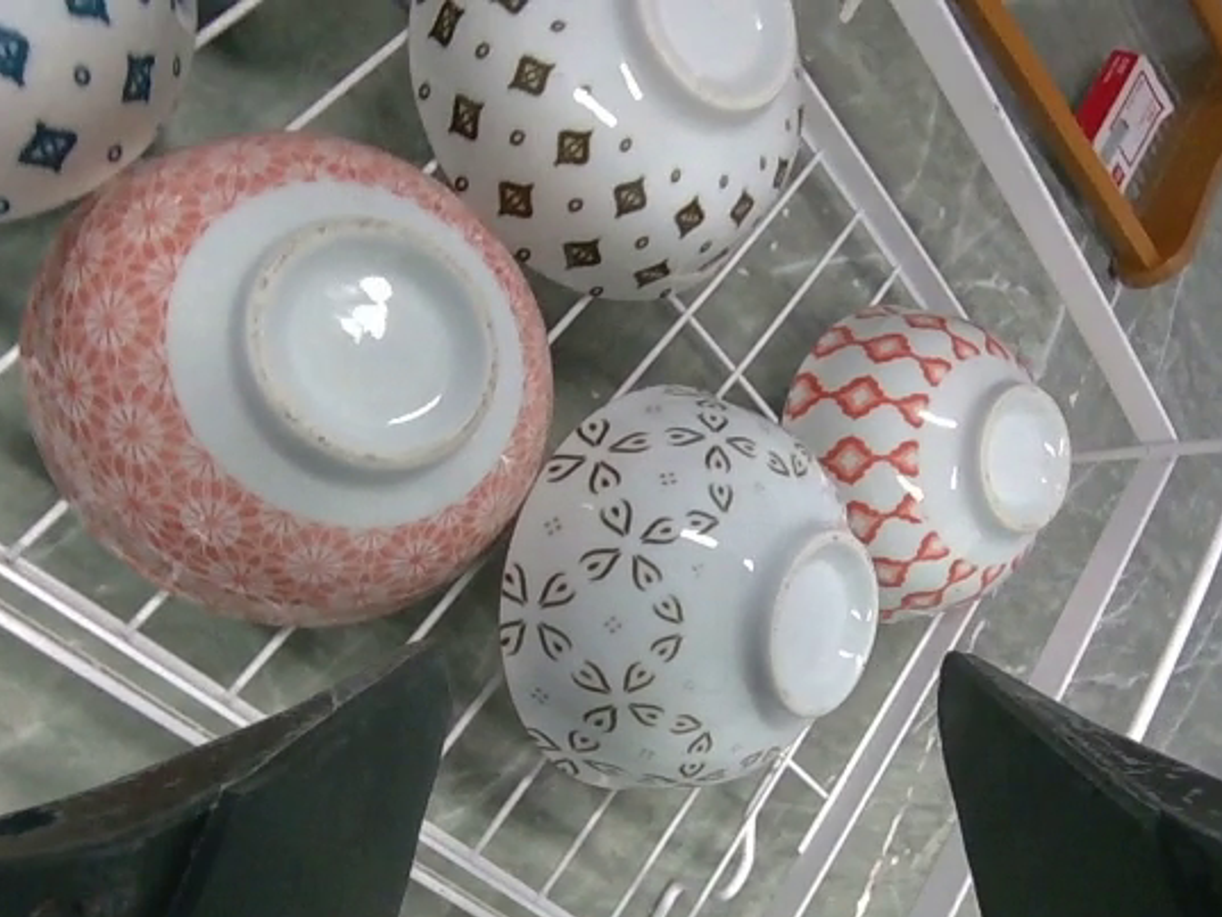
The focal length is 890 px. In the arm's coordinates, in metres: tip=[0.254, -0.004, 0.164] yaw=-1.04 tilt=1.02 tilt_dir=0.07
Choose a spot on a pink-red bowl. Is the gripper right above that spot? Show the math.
Pink-red bowl: at (294, 376)
Where the gripper would land: (517, 631)
Offset right in the image ≈ -0.055 m
Offset up in the image ≈ 0.051 m
Image right, in the arm's axes = (cos(yaw), sin(yaw)) = (cos(-1.04), sin(-1.04)) = (0.506, -0.862)
Image up, in the arm's axes = (-sin(yaw), cos(yaw)) = (0.862, 0.506)
Move = offset right · image right + offset up · image up = -0.055 · (0.506, -0.862) + 0.051 · (0.862, 0.506) = (0.016, 0.073) m
Goal = tip + move = (0.254, -0.004) + (0.016, 0.073) = (0.270, 0.069) m
Length of the move = √(0.016² + 0.073²) = 0.075 m
Lined up (within 0.02 m)? 0.075 ≥ 0.02, so no
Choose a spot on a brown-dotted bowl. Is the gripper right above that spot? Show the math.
Brown-dotted bowl: at (590, 117)
Where the gripper would land: (517, 631)
Offset right in the image ≈ 0.013 m
Offset up in the image ≈ 0.122 m
Image right, in the arm's axes = (cos(yaw), sin(yaw)) = (cos(-1.04), sin(-1.04)) = (0.506, -0.862)
Image up, in the arm's axes = (-sin(yaw), cos(yaw)) = (0.862, 0.506)
Move = offset right · image right + offset up · image up = 0.013 · (0.506, -0.862) + 0.122 · (0.862, 0.506) = (0.112, 0.051) m
Goal = tip + move = (0.254, -0.004) + (0.112, 0.051) = (0.366, 0.047) m
Length of the move = √(0.112² + 0.051²) = 0.123 m
Lined up (within 0.02 m)? 0.123 ≥ 0.02, so no
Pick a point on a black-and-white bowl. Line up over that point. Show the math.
Black-and-white bowl: at (658, 592)
Where the gripper would land: (517, 631)
Offset right in the image ≈ 0.023 m
Offset up in the image ≈ 0.010 m
Image right, in the arm's axes = (cos(yaw), sin(yaw)) = (cos(-1.04), sin(-1.04)) = (0.506, -0.862)
Image up, in the arm's axes = (-sin(yaw), cos(yaw)) = (0.862, 0.506)
Move = offset right · image right + offset up · image up = 0.023 · (0.506, -0.862) + 0.010 · (0.862, 0.506) = (0.020, -0.015) m
Goal = tip + move = (0.254, -0.004) + (0.020, -0.015) = (0.274, -0.019) m
Length of the move = √(0.020² + (-0.015)²) = 0.025 m
Lined up already (within 0.02 m)? 0.025 ≥ 0.02, so no
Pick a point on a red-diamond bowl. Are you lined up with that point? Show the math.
Red-diamond bowl: at (918, 456)
Where the gripper would land: (517, 631)
Offset right in the image ≈ 0.127 m
Offset up in the image ≈ 0.049 m
Image right, in the arm's axes = (cos(yaw), sin(yaw)) = (cos(-1.04), sin(-1.04)) = (0.506, -0.862)
Image up, in the arm's axes = (-sin(yaw), cos(yaw)) = (0.862, 0.506)
Move = offset right · image right + offset up · image up = 0.127 · (0.506, -0.862) + 0.049 · (0.862, 0.506) = (0.106, -0.085) m
Goal = tip + move = (0.254, -0.004) + (0.106, -0.085) = (0.360, -0.089) m
Length of the move = √(0.106² + (-0.085)²) = 0.136 m
Lined up (within 0.02 m)? 0.136 ≥ 0.02, so no
